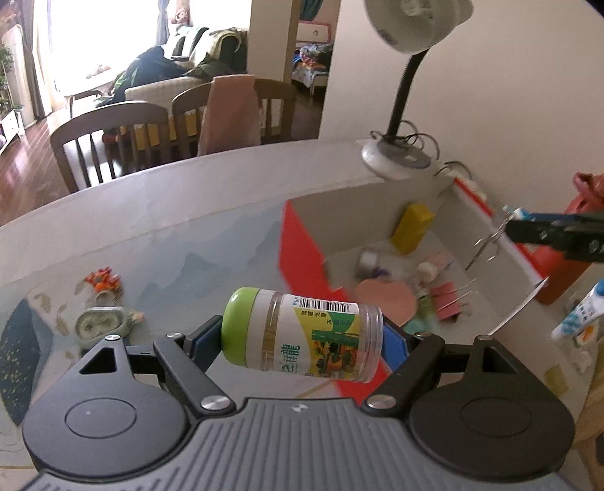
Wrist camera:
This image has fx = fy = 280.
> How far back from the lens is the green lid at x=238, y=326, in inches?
I'd estimate 4.7 in.
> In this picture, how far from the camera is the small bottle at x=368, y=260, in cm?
That's 32.3 cm.
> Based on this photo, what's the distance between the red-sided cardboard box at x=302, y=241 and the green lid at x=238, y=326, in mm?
~143 mm
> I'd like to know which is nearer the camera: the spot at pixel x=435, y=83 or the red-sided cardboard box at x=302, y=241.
Closer: the red-sided cardboard box at x=302, y=241
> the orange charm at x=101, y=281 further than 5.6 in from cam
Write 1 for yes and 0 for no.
1
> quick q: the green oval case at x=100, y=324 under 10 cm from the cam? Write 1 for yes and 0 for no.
0
